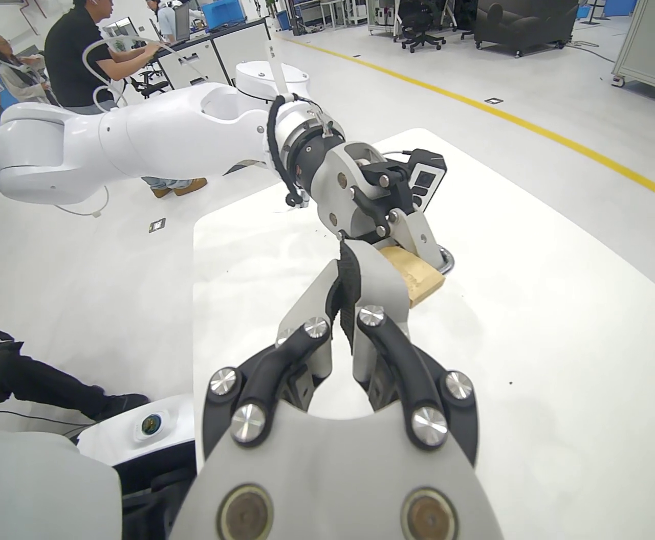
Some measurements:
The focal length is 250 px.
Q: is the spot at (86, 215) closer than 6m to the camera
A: Yes
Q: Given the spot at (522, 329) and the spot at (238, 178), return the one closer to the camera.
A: The spot at (522, 329)
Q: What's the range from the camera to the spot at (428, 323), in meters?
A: About 0.31m
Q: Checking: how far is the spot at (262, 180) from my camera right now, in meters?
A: About 2.08m
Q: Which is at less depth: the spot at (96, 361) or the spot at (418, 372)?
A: The spot at (418, 372)
